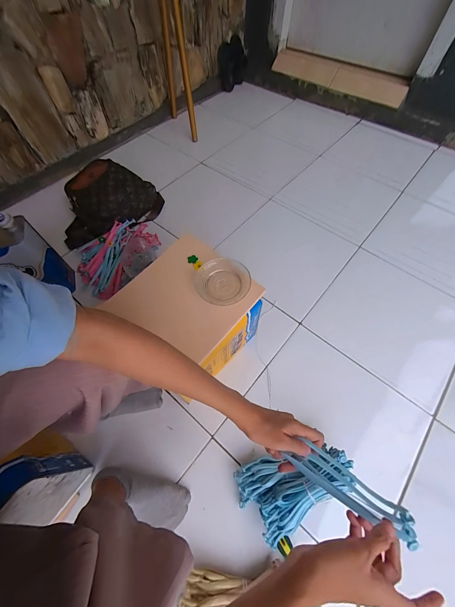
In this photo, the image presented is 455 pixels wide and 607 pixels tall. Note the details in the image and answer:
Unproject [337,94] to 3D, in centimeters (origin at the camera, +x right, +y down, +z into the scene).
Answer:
(54.9, -104.1, 121.8)

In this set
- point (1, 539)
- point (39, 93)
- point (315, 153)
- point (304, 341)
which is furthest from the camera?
point (315, 153)

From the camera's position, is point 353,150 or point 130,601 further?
point 353,150

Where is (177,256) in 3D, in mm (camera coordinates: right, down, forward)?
(-122, -115, 597)

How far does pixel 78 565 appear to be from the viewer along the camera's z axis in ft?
0.857

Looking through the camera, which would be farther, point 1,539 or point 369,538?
point 1,539

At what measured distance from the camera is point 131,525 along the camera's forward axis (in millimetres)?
406

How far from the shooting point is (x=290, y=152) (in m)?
1.095

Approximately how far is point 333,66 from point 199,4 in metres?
0.664

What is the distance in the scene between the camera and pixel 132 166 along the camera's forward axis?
1.161 metres

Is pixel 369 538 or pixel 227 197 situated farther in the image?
pixel 227 197

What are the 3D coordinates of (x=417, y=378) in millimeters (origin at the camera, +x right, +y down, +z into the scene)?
(521, 205, 678)

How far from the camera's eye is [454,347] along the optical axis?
701 millimetres

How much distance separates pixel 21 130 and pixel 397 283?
4.657ft

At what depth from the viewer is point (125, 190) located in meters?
0.824

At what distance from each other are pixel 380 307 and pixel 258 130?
97.8 centimetres

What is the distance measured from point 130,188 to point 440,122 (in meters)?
1.354

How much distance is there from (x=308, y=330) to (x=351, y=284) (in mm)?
244

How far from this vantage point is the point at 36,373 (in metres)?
0.283

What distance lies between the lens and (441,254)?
837 millimetres

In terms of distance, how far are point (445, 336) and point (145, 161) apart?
4.484 feet

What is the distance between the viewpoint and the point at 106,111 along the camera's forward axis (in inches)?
40.47

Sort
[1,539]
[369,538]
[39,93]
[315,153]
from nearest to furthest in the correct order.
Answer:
[369,538]
[1,539]
[39,93]
[315,153]
